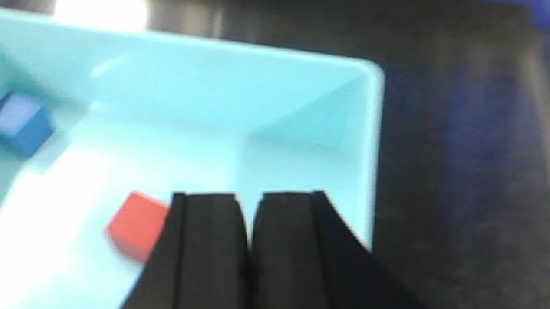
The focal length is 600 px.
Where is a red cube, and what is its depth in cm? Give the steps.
Location: (134, 230)
Edge pixels: (123, 252), (150, 197)
Size in the image = √((150 − 123)² + (252 − 197)²) = 61 px
Actual size ≈ 4.1 cm
Depth = focal length × actual size / size in the image = 600 × 4.1 / 61 = 40.3 cm
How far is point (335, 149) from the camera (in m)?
0.470
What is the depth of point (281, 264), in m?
0.090
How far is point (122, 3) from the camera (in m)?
0.591
